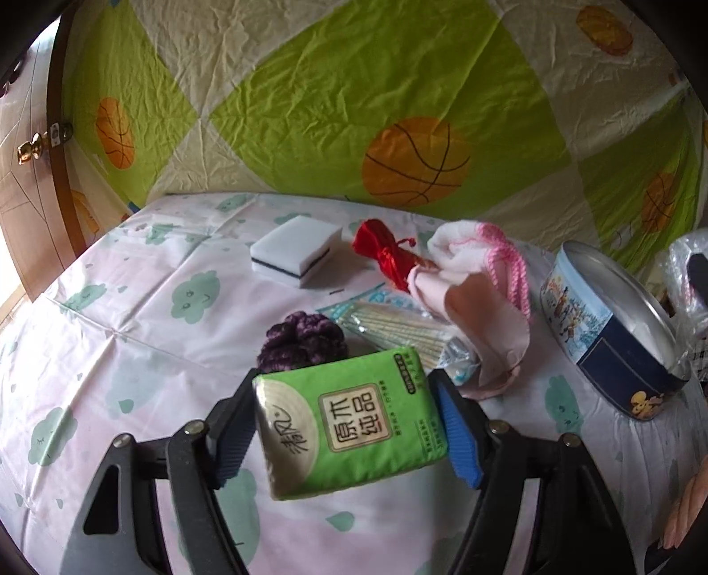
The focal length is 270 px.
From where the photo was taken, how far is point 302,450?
82mm

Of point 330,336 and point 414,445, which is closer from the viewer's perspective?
point 414,445

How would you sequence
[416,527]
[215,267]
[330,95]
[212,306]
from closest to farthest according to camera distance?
[416,527]
[212,306]
[215,267]
[330,95]

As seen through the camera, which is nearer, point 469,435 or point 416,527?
point 469,435

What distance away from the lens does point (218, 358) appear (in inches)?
6.57

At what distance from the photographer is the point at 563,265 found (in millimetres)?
238

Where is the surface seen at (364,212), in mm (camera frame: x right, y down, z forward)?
(16, -111, 393)

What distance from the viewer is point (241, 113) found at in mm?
302

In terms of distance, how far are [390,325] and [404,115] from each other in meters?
0.274

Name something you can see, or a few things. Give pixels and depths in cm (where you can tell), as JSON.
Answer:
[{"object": "purple knitted scrunchie", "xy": [302, 342], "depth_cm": 15.6}, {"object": "red pouch", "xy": [386, 253], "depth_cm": 22.6}, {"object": "wooden door", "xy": [30, 177]}, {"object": "white sponge", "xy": [297, 253], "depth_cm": 23.9}, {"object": "green tissue pack", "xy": [351, 422], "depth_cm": 8.9}]

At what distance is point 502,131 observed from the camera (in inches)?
11.26

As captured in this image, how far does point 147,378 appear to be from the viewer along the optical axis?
141mm

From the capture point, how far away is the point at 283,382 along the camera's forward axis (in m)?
0.096

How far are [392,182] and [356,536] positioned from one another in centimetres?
39.3

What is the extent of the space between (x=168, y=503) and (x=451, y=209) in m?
0.466

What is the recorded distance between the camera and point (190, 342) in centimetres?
17.3

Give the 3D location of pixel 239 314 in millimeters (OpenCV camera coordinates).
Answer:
(-92, 21, 203)

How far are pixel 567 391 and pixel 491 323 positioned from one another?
0.369 feet
